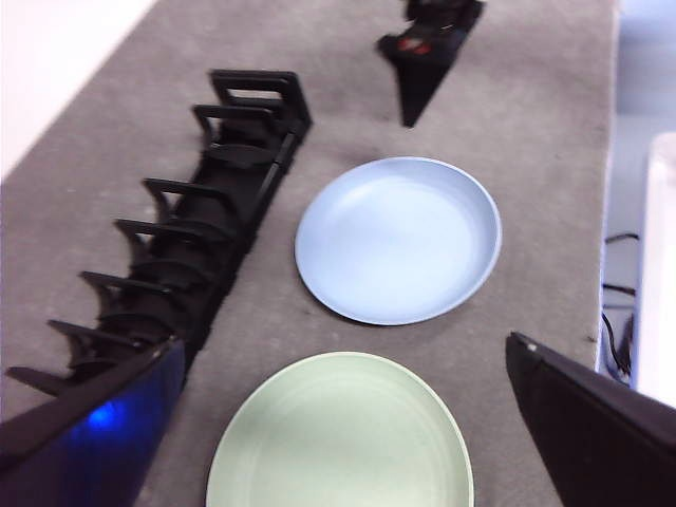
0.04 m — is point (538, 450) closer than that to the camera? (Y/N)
N.
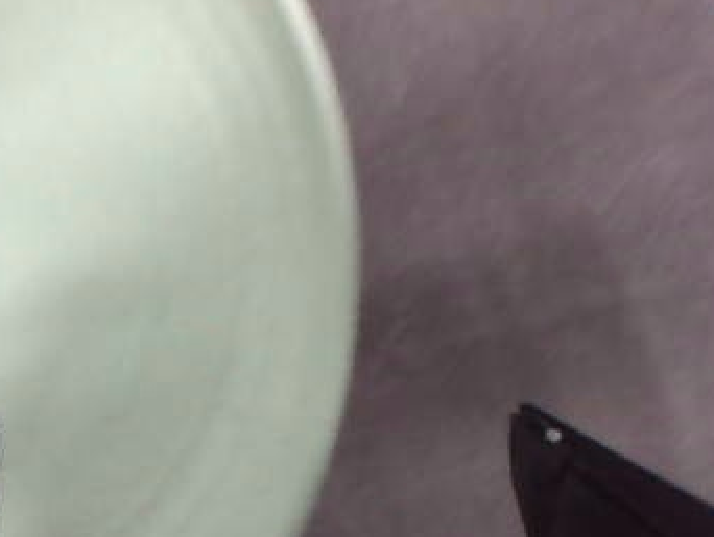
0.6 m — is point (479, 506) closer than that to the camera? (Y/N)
Y.
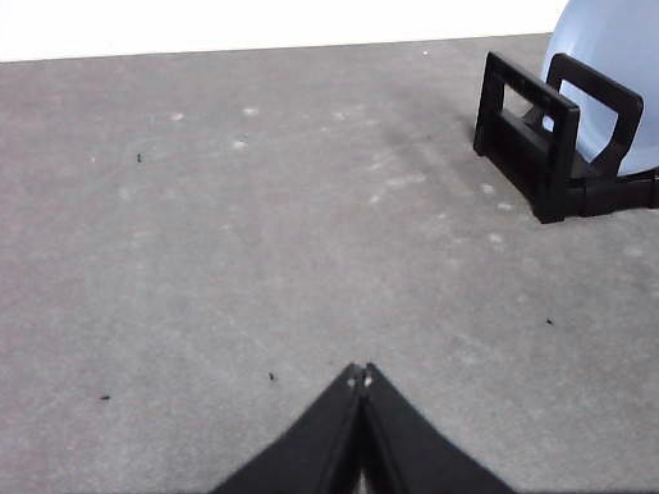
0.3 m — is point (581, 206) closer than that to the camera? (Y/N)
N.
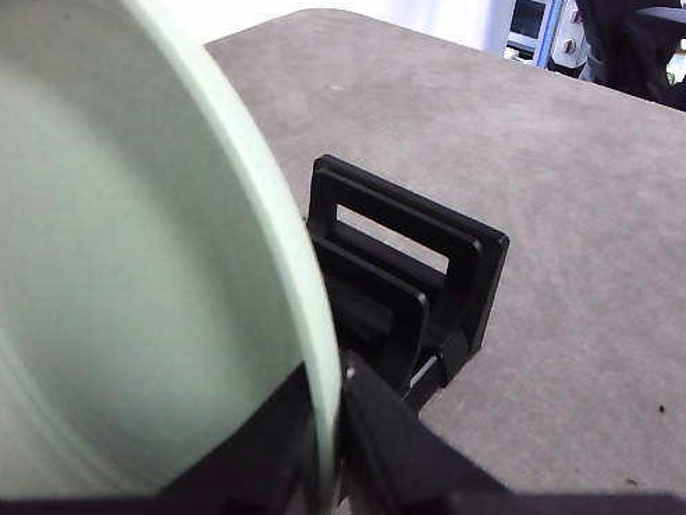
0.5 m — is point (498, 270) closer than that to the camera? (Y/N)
Y.
